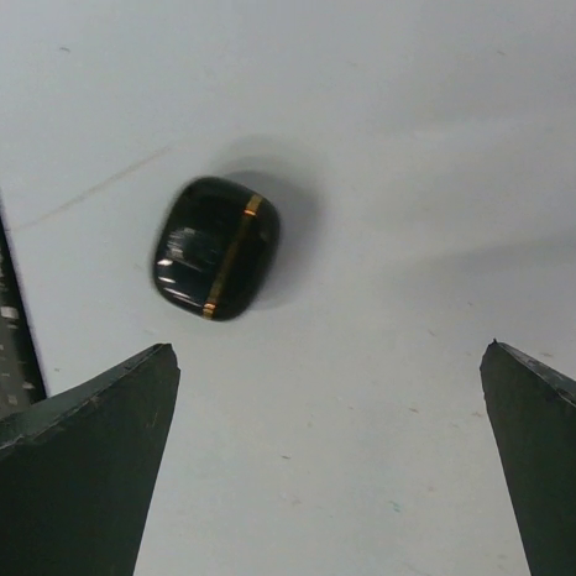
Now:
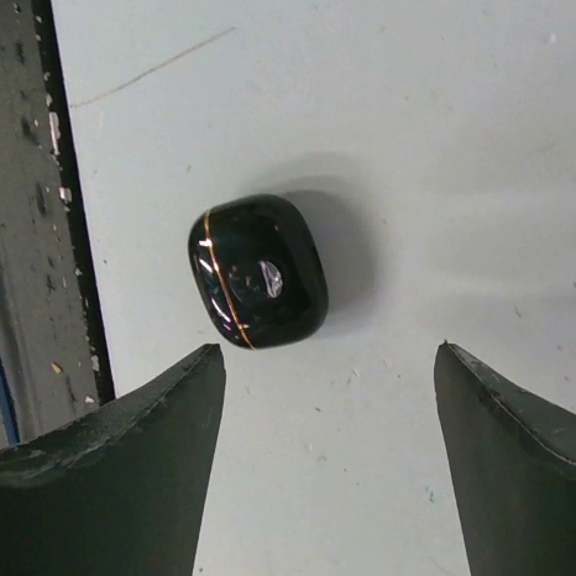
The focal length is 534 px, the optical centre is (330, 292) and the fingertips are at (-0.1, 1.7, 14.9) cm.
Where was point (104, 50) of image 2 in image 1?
[44, 178]
